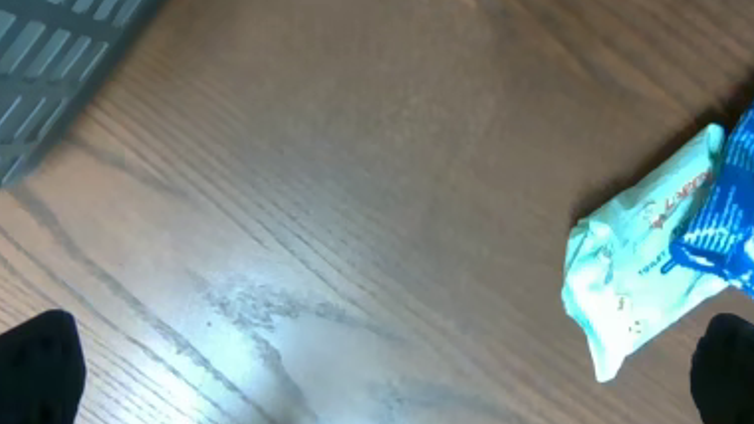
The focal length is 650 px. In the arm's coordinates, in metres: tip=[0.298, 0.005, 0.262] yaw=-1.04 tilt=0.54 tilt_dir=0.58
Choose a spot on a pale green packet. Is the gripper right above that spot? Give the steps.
Pale green packet: pixel (628, 292)
Going straight down, the gripper lands at: (394, 223)
Offset right in the image ≈ 0.118 m
Offset up in the image ≈ -0.031 m
Image right, in the arm's axes = (cos(yaw), sin(yaw)) = (cos(-1.04), sin(-1.04)) = (0.506, -0.862)
Image up, in the arm's axes = (-sin(yaw), cos(yaw)) = (0.862, 0.506)
Move = offset right * image right + offset up * image up = 0.118 * (0.506, -0.862) + (-0.031) * (0.862, 0.506) = (0.033, -0.117) m
Goal = tip + move = (0.298, 0.005) + (0.033, -0.117) = (0.331, -0.112) m
Length of the move = sqrt(0.033^2 + (-0.117)^2) = 0.122 m
Lined up (within 0.02 m)? 0.122 >= 0.02, so no
